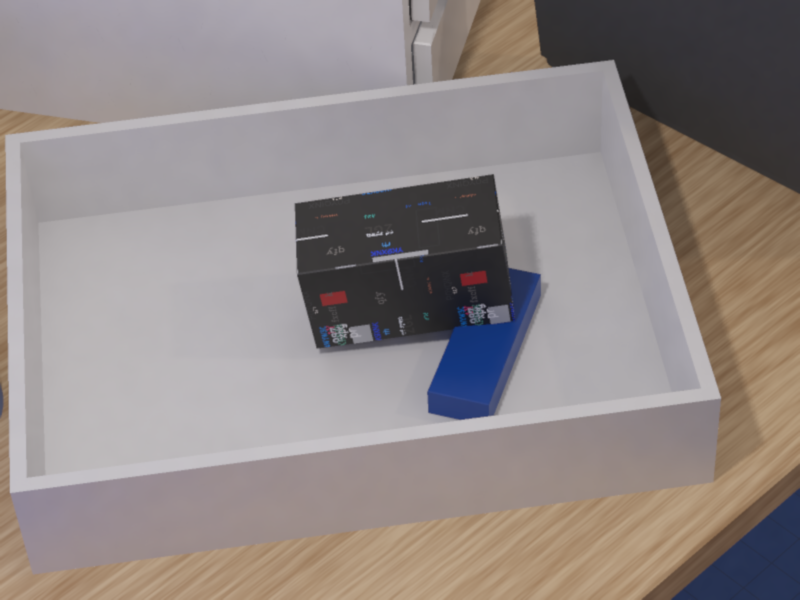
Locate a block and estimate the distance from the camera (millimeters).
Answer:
(483, 357), 1327 millimeters

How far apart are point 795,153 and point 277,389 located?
37.2cm

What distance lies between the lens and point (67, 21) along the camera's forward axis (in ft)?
4.813

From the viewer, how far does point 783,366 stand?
1342mm

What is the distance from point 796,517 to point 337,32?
1.048 meters

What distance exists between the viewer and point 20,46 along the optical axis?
1.495m

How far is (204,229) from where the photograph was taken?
4.743ft

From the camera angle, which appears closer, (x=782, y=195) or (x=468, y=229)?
(x=468, y=229)

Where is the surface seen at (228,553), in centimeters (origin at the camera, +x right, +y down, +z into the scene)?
(-9.9, 14.7, 126.2)

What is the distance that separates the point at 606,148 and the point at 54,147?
1.193 feet

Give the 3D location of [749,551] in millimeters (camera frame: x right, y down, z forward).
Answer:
(359, 259, 2242)

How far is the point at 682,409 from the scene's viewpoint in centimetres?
123.0

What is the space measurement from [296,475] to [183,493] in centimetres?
6.4

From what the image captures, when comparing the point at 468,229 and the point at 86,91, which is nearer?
the point at 468,229

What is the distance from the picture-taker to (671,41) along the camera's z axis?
1425 millimetres

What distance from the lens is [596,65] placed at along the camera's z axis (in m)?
1.432

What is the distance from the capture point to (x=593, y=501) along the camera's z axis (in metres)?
1.276

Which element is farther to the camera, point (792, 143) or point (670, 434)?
point (792, 143)
